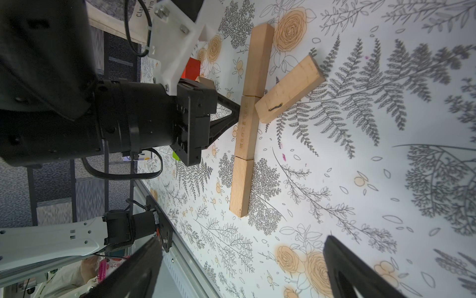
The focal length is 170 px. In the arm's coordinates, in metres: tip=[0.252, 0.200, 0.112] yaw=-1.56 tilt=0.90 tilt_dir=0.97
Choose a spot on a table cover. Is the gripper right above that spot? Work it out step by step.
Table cover: at (386, 180)
Where the gripper would land: (315, 204)
Gap right in the picture ≈ 0.054 m
Gap up in the picture ≈ 0.029 m
Picture right, in the arm's axes = (cos(yaw), sin(yaw)) = (cos(-1.56), sin(-1.56)) = (0.011, -1.000)
Picture up, in the arm's axes = (-sin(yaw), cos(yaw)) = (1.000, 0.011)
Move = gap right × picture right + gap up × picture up = 0.054 × (0.011, -1.000) + 0.029 × (1.000, 0.011) = (0.030, -0.054) m
Target = tip + move = (0.252, 0.200) + (0.030, -0.054) = (0.282, 0.146) m
Distance to move = √(0.030² + (-0.054)²) = 0.062 m
Lined up (within 0.02 m)? 0.062 ≥ 0.02, so no
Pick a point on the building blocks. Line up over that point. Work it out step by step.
Building blocks: at (257, 58)
Where the gripper would land: (315, 204)
Gap right in the picture ≈ -0.060 m
Gap up in the picture ≈ 0.152 m
Picture right, in the arm's axes = (cos(yaw), sin(yaw)) = (cos(-1.56), sin(-1.56)) = (0.011, -1.000)
Picture up, in the arm's axes = (-sin(yaw), cos(yaw)) = (1.000, 0.011)
Move = gap right × picture right + gap up × picture up = -0.060 × (0.011, -1.000) + 0.152 × (1.000, 0.011) = (0.151, 0.062) m
Target = tip + move = (0.252, 0.200) + (0.151, 0.062) = (0.403, 0.262) m
Distance to move = √(0.151² + 0.062²) = 0.163 m
Already lined up (within 0.02 m)? 0.163 ≥ 0.02, so no
